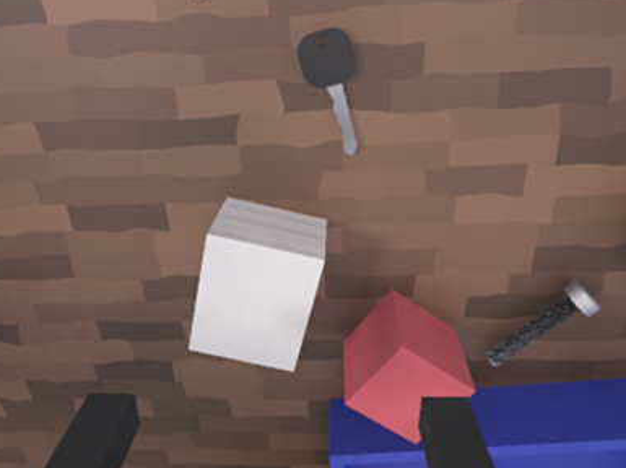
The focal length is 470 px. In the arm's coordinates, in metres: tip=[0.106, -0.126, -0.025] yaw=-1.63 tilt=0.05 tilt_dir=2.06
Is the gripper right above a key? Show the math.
Key: pixel (330, 73)
Where the gripper would land: (295, 289)
Gap right in the picture ≈ 0.011 m
Gap up in the picture ≈ 0.077 m
Picture right, in the arm's axes = (cos(yaw), sin(yaw)) = (cos(-1.63), sin(-1.63)) = (-0.059, -0.998)
Picture up, in the arm's axes = (-sin(yaw), cos(yaw)) = (0.998, -0.059)
Move = gap right × picture right + gap up × picture up = 0.011 × (-0.059, -0.998) + 0.077 × (0.998, -0.059) = (0.076, -0.016) m
Target = tip + move = (0.106, -0.126) + (0.076, -0.016) = (0.182, -0.142) m
Distance to move = √(0.076² + (-0.016)²) = 0.078 m
Lined up (within 0.02 m)? 0.078 ≥ 0.02, so no
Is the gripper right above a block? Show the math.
Block: pixel (257, 283)
Where the gripper would land: (295, 289)
Gap right in the picture ≈ -0.015 m
Gap up in the picture ≈ 0.001 m
Picture right, in the arm's axes = (cos(yaw), sin(yaw)) = (cos(-1.63), sin(-1.63)) = (-0.059, -0.998)
Picture up, in the arm's axes = (-sin(yaw), cos(yaw)) = (0.998, -0.059)
Move = gap right × picture right + gap up × picture up = -0.015 × (-0.059, -0.998) + 0.001 × (0.998, -0.059) = (0.002, 0.015) m
Target = tip + move = (0.106, -0.126) + (0.002, 0.015) = (0.108, -0.111) m
Distance to move = √(0.002² + 0.015²) = 0.015 m
Lined up (within 0.02 m)? 0.015 < 0.02, so yes
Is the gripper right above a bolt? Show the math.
Bolt: pixel (545, 322)
Where the gripper would land: (295, 289)
Gap right in the picture ≈ 0.110 m
Gap up in the picture ≈ -0.031 m
Picture right, in the arm's axes = (cos(yaw), sin(yaw)) = (cos(-1.63), sin(-1.63)) = (-0.059, -0.998)
Picture up, in the arm's axes = (-sin(yaw), cos(yaw)) = (0.998, -0.059)
Move = gap right × picture right + gap up × picture up = 0.110 × (-0.059, -0.998) + (-0.031) × (0.998, -0.059) = (-0.037, -0.108) m
Target = tip + move = (0.106, -0.126) + (-0.037, -0.108) = (0.069, -0.234) m
Distance to move = √((-0.037)² + (-0.108)²) = 0.114 m
Lined up (within 0.02 m)? 0.114 ≥ 0.02, so no
